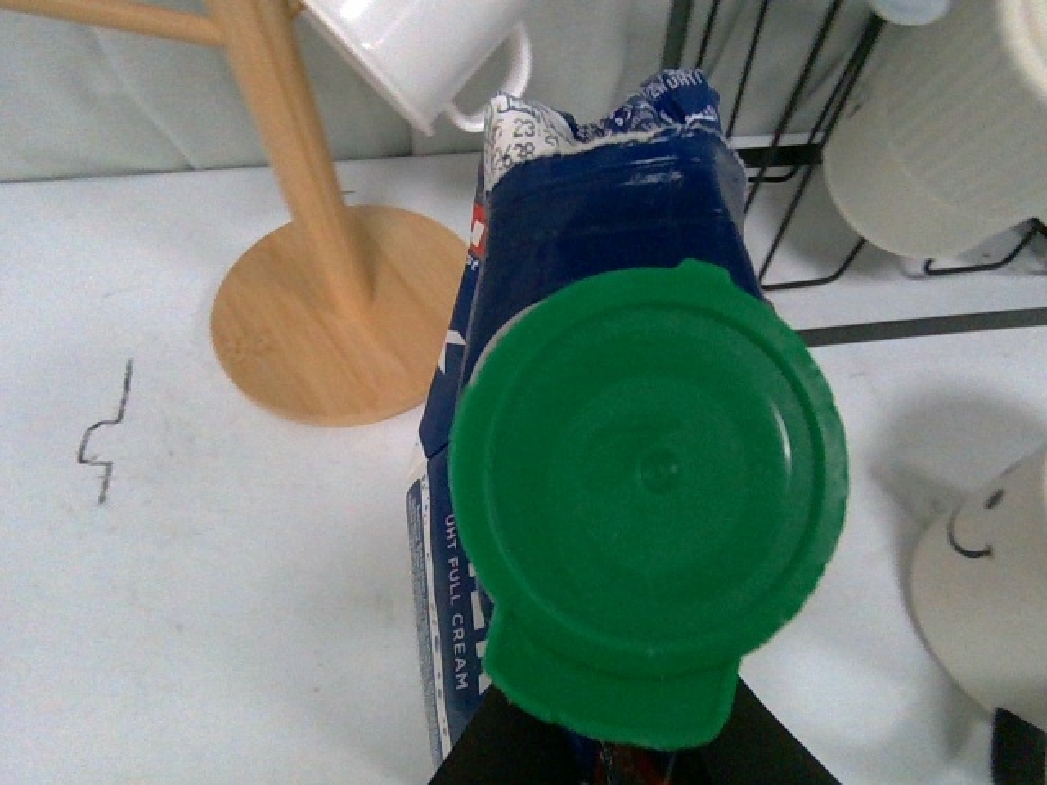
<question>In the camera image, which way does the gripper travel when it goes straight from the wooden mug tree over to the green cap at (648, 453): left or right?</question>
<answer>Right.</answer>
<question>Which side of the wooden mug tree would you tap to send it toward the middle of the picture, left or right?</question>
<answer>Left.</answer>
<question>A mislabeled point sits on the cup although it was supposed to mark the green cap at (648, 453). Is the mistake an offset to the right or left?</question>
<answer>Left.</answer>
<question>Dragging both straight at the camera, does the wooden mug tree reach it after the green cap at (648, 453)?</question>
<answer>Yes.</answer>
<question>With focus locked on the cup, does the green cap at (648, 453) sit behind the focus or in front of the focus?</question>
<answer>In front of the focus.</answer>
